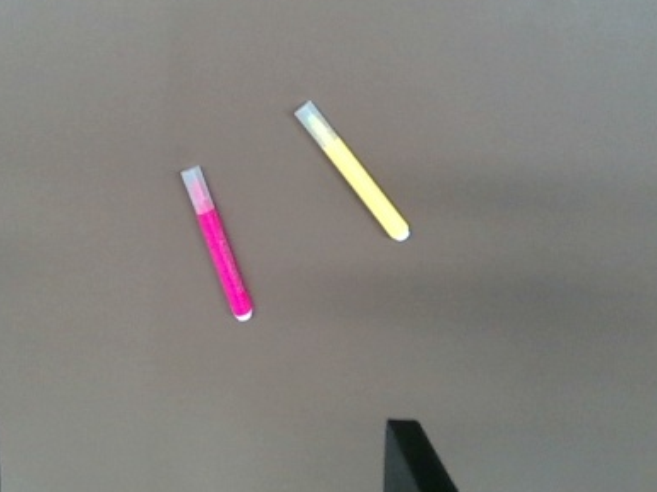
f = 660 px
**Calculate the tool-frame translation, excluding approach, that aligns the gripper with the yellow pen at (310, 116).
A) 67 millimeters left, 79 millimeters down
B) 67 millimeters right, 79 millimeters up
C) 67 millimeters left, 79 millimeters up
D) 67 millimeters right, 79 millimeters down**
B

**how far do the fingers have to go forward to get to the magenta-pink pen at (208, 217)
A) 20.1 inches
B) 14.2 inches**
B

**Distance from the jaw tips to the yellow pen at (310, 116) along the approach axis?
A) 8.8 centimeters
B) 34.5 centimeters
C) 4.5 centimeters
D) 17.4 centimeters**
B

